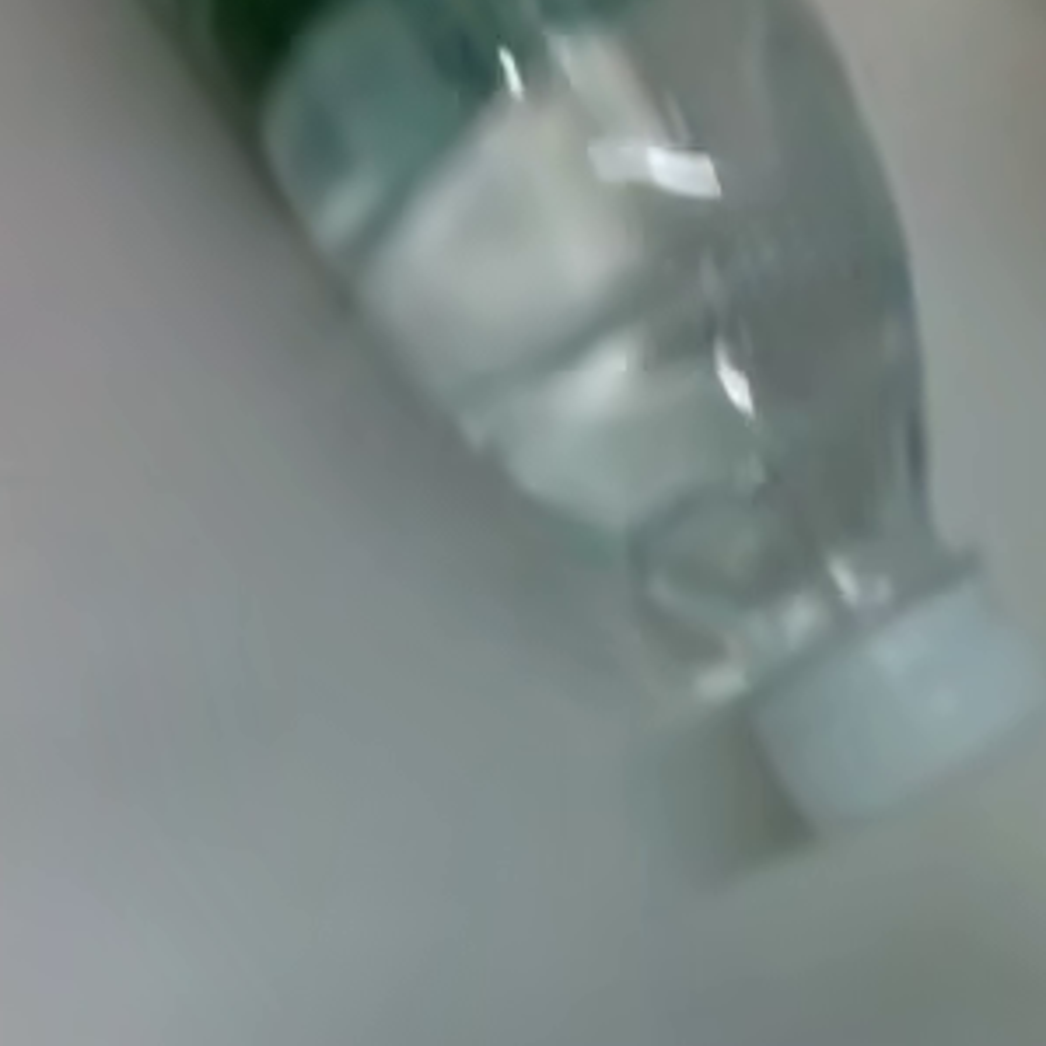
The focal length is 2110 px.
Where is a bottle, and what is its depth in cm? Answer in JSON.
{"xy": [571, 148], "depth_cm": 20.8}
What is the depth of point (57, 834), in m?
0.231
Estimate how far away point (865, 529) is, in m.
0.222
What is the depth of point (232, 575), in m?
0.243
